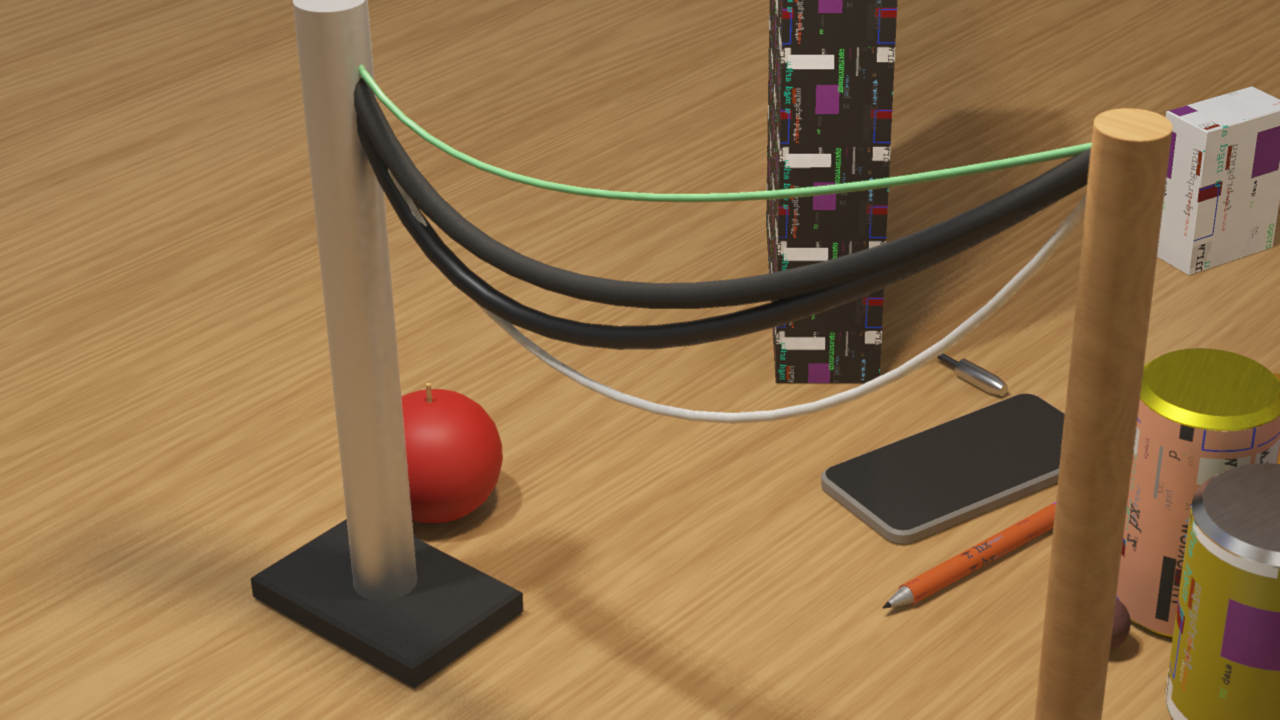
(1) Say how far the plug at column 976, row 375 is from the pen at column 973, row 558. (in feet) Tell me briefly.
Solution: Somewhere around 0.6 ft.
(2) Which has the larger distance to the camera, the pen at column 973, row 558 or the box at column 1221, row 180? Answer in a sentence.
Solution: My answer is the box.
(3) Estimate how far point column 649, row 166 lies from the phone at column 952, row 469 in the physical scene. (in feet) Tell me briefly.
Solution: ~1.3 ft
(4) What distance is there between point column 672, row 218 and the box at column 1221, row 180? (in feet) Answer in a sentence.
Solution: They're about 1.1 ft apart.
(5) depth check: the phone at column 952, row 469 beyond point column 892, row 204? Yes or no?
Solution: No
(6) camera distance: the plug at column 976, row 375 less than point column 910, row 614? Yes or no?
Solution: No
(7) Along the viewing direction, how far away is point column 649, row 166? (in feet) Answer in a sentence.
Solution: Point column 649, row 166 sits about 4.7 ft away.
